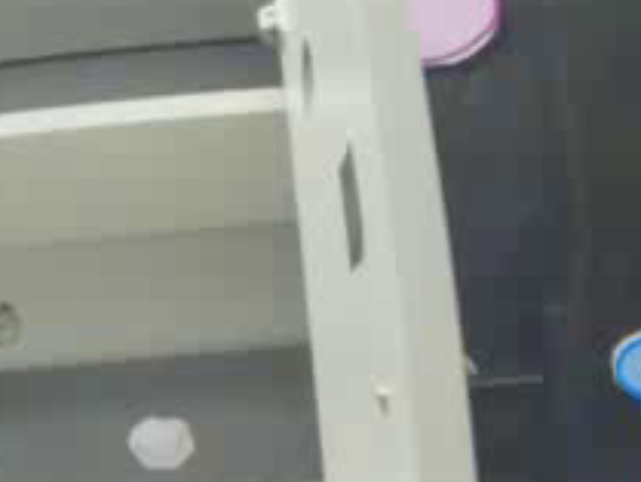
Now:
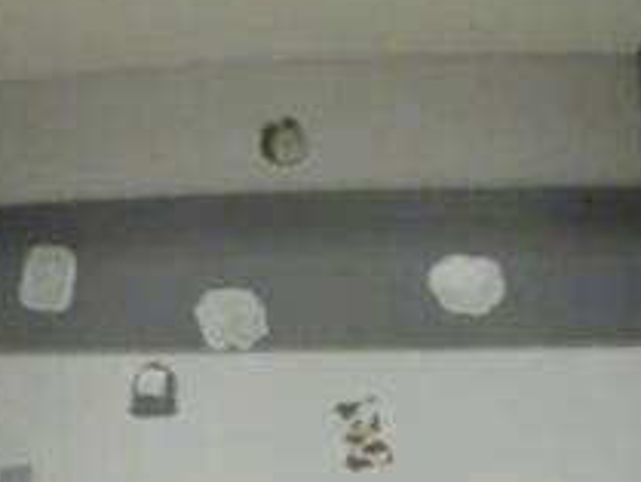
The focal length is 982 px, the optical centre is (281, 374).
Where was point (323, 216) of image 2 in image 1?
[37, 389]
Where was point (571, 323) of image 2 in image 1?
[250, 470]
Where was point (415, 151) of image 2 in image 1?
[112, 325]
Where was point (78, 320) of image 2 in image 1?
out of view
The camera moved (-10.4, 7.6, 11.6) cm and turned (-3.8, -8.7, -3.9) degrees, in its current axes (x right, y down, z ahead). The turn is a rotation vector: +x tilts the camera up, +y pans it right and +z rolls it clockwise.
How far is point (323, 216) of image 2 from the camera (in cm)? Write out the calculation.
Match in image 1: (37, 389)
Lens distortion: too large to triangulate
Estimated depth ≈ 67.4 cm
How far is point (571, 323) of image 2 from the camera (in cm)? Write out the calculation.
Match in image 1: (250, 470)
Lens distortion: too large to triangulate
Estimated depth ≈ 64.2 cm
